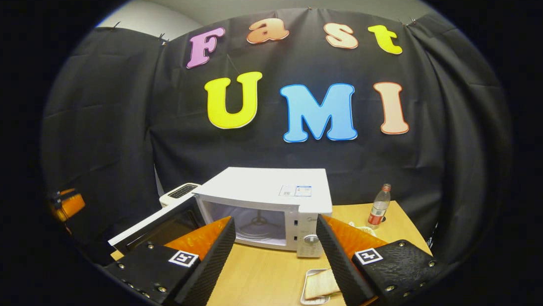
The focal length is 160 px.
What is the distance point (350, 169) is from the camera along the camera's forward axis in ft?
2.20

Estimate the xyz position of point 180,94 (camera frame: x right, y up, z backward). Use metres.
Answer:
(-0.539, 0.386, -0.764)

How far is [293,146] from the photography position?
2.338ft

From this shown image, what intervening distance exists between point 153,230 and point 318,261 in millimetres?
469

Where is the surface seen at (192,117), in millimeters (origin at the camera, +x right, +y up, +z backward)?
(-432, 218, -774)

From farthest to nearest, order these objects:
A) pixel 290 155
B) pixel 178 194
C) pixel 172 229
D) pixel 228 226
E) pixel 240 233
pixel 290 155, pixel 178 194, pixel 240 233, pixel 172 229, pixel 228 226

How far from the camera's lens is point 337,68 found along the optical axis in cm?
59.3

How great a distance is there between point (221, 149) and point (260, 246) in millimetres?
542

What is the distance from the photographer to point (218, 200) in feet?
1.35

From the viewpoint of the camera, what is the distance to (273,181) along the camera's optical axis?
20.15 inches

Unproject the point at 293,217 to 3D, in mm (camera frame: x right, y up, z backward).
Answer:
(56, -186, -373)

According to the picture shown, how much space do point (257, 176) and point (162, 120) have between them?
766mm

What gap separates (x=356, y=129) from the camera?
0.63 meters

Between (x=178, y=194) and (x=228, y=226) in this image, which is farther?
(x=178, y=194)

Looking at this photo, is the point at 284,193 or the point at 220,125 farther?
the point at 220,125

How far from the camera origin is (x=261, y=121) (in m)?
0.72

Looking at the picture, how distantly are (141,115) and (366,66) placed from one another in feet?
4.36

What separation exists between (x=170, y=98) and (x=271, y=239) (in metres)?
1.00

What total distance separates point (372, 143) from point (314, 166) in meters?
0.31

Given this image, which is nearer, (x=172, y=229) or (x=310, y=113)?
(x=172, y=229)

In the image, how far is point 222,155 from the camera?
787mm

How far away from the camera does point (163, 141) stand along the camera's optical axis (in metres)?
0.85

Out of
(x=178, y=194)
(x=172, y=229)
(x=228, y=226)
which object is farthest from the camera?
(x=178, y=194)
